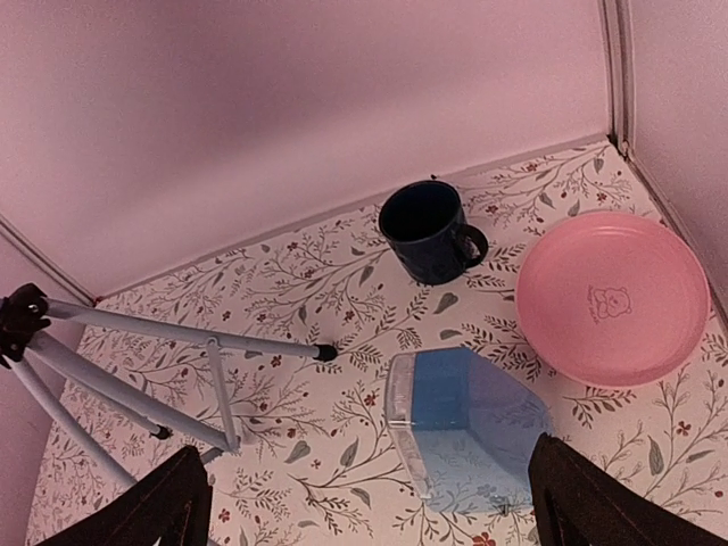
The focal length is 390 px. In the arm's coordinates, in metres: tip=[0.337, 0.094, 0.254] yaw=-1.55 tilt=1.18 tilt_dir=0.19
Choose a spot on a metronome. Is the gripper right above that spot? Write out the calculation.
Metronome: pixel (466, 438)
Where the gripper would land: (487, 511)
Gap right in the picture ≈ 0.015 m, after correcting for the viewing angle (in raw pixels, the point is left of the landing spot)
Gap up in the picture ≈ 0.023 m
Picture right, in the arm's axes = (cos(yaw), sin(yaw)) = (cos(-1.55), sin(-1.55)) = (0.021, -1.000)
Picture up, in the arm's axes = (-sin(yaw), cos(yaw)) = (1.000, 0.021)
Move = gap right · picture right + gap up · picture up = 0.015 · (0.021, -1.000) + 0.023 · (1.000, 0.021) = (0.023, -0.015) m
Goal = tip + move = (0.337, 0.094) + (0.023, -0.015) = (0.360, 0.079) m
Distance to move = √(0.023² + (-0.015)²) = 0.027 m
Lined up (within 0.02 m)? 0.027 ≥ 0.02, so no
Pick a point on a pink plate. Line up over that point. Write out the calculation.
Pink plate: pixel (611, 297)
Where the gripper would land: (487, 511)
Gap right in the picture ≈ 0.158 m
Gap up in the picture ≈ 0.170 m
Picture right, in the arm's axes = (cos(yaw), sin(yaw)) = (cos(-1.55), sin(-1.55)) = (0.021, -1.000)
Picture up, in the arm's axes = (-sin(yaw), cos(yaw)) = (1.000, 0.021)
Move = gap right · picture right + gap up · picture up = 0.158 · (0.021, -1.000) + 0.170 · (1.000, 0.021) = (0.173, -0.154) m
Goal = tip + move = (0.337, 0.094) + (0.173, -0.154) = (0.510, -0.060) m
Distance to move = √(0.173² + (-0.154)²) = 0.232 m
Lined up before the move (within 0.02 m)? 0.232 ≥ 0.02, so no
